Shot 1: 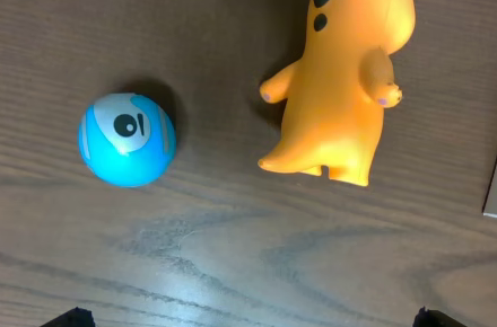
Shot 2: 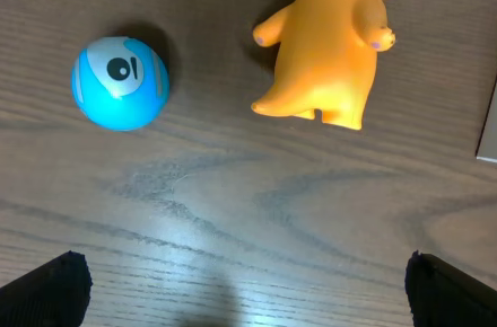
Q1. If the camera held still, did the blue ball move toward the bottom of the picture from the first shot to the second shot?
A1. no

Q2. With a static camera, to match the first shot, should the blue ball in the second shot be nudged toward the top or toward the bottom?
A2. toward the bottom

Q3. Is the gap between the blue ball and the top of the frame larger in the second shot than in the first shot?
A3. no

